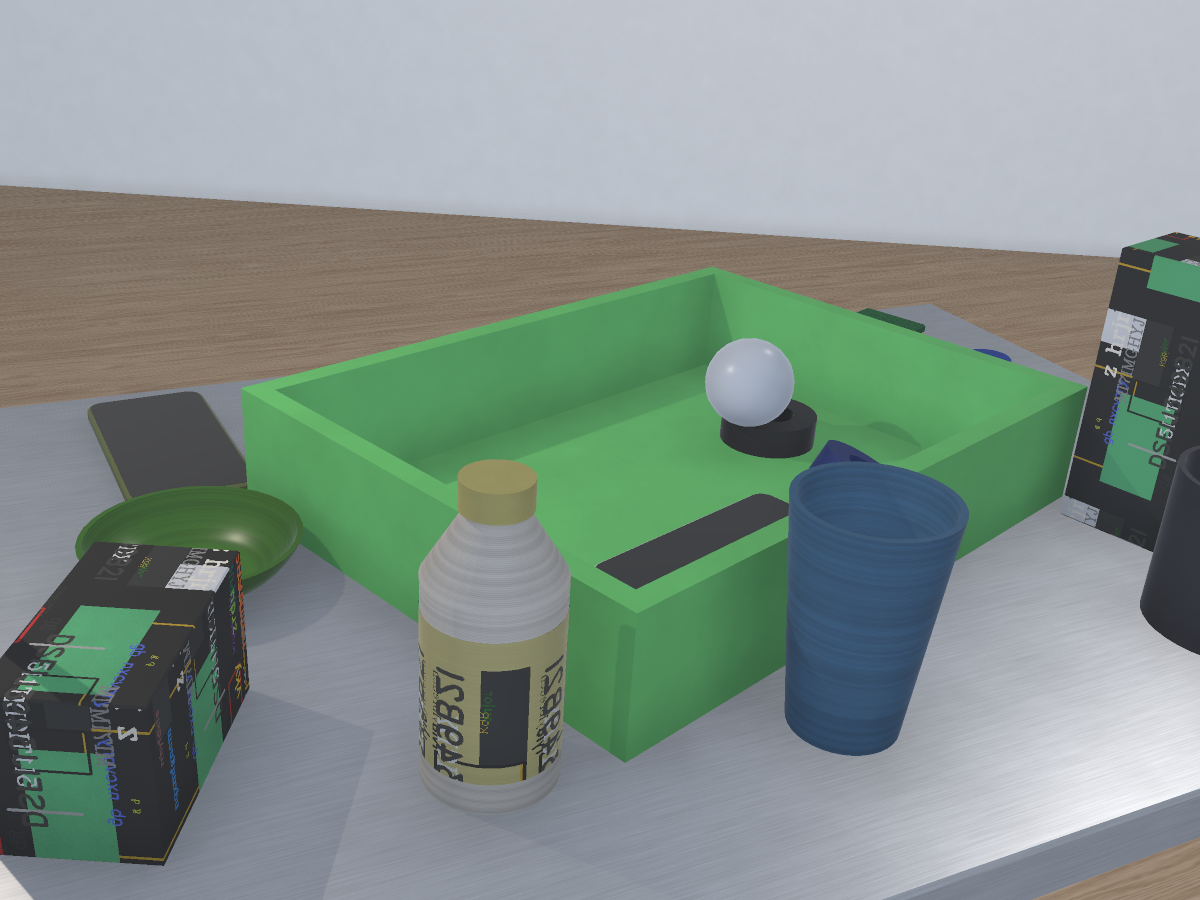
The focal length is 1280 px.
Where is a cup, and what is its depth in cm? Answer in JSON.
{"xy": [863, 597], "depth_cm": 51.8}
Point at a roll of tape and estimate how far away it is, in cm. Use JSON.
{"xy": [774, 434], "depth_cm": 82.4}
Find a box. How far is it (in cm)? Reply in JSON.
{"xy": [120, 702], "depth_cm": 44.8}
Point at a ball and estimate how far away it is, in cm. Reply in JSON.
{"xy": [749, 382], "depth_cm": 79.3}
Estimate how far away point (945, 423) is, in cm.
84.2
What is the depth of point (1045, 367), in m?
1.03
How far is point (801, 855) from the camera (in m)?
0.50
